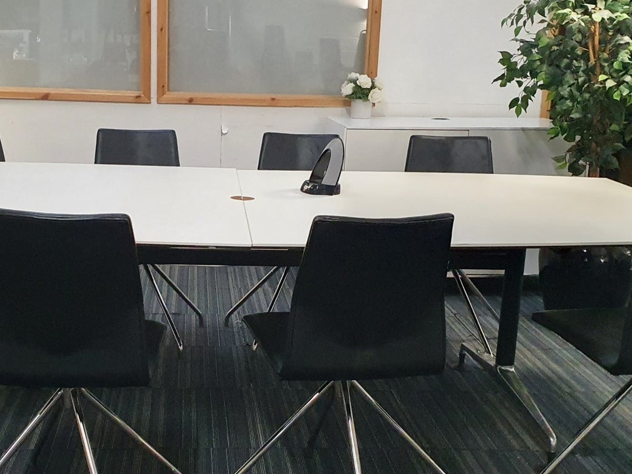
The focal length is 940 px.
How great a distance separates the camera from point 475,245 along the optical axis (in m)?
2.82

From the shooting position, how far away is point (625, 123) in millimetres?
5240

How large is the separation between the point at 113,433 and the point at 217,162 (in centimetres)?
283

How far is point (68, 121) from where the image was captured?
569cm

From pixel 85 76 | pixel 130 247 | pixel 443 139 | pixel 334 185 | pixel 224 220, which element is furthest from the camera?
pixel 85 76

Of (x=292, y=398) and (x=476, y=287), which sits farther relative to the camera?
(x=476, y=287)

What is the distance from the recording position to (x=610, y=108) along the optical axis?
5.13 m

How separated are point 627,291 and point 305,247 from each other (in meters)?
2.75

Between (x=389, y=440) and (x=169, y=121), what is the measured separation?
304 centimetres

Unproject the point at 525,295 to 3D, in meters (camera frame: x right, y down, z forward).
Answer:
(1.19, 0.34, 5.53)

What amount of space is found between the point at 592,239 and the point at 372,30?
3.18 meters

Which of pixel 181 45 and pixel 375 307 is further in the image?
pixel 181 45

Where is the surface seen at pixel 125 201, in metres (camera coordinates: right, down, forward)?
(-0.66, -0.12, 3.22)

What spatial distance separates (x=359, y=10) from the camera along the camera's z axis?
590cm

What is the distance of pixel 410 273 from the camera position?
2.55 m

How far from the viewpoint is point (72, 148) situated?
225 inches

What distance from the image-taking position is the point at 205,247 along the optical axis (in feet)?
8.69

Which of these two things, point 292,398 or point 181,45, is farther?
point 181,45

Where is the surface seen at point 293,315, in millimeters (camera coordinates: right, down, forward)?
(-62, 213, 2544)

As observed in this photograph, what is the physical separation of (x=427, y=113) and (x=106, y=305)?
3.91m

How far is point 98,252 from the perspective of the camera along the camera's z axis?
2282 millimetres

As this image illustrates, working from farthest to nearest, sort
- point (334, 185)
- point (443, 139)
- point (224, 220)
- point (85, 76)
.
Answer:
point (85, 76)
point (443, 139)
point (334, 185)
point (224, 220)

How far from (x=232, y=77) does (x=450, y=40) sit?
1.34 metres
